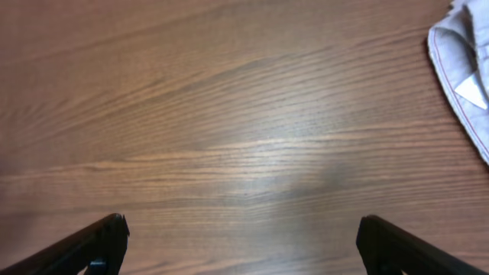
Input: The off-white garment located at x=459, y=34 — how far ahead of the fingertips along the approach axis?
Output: 23.9 cm
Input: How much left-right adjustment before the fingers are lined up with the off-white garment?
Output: Right: 25.1 cm
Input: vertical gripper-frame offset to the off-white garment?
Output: Up: 6.0 cm
